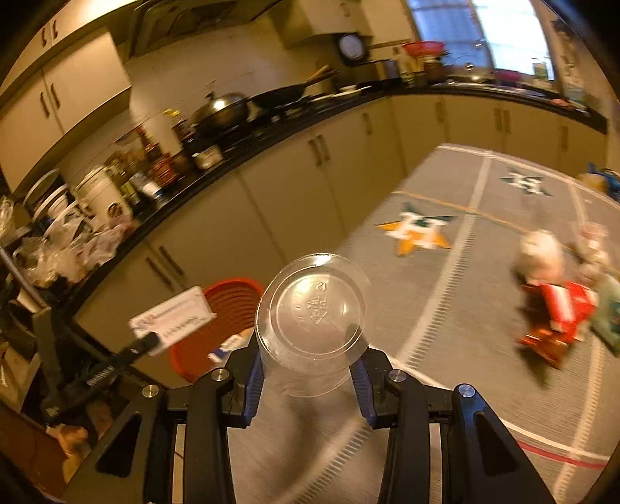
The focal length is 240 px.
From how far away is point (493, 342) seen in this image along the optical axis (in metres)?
0.150

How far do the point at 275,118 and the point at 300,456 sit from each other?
1130mm

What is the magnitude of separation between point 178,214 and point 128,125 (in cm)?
70.9

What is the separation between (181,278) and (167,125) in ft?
2.740

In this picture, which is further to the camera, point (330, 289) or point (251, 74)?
point (251, 74)

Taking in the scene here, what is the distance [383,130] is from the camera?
48.14 inches

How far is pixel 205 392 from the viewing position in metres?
0.066

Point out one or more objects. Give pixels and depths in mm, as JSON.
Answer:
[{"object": "red basket", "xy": [229, 295], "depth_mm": 450}]

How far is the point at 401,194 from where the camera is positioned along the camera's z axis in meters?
0.340

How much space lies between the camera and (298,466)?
0.135 metres

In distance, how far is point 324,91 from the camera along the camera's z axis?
1415mm

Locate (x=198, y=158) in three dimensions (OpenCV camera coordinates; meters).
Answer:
(-0.379, -0.384, 0.720)

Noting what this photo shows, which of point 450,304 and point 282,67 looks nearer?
point 450,304

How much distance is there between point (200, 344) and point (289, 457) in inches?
13.44

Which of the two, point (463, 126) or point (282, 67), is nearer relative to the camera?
point (463, 126)

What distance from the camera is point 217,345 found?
0.453m

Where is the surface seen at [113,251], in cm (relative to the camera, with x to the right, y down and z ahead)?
(-57.1, -4.5, 53.8)

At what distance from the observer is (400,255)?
255 mm
